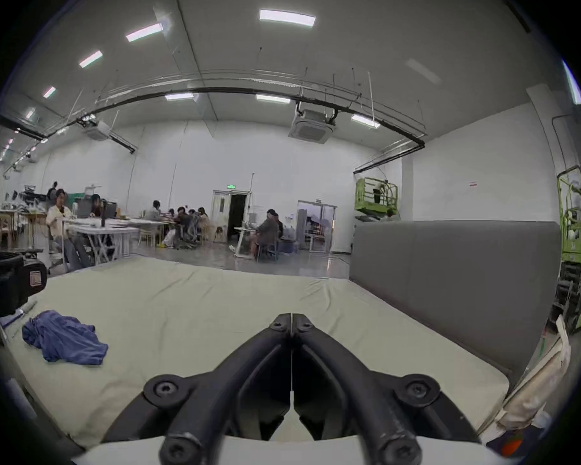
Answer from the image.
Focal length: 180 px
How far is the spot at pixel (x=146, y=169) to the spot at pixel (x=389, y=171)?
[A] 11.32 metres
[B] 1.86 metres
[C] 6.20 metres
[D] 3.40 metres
A
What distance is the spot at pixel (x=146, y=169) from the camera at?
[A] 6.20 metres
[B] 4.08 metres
A
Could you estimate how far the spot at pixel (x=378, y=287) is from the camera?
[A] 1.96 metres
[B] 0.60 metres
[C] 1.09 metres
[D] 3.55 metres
C
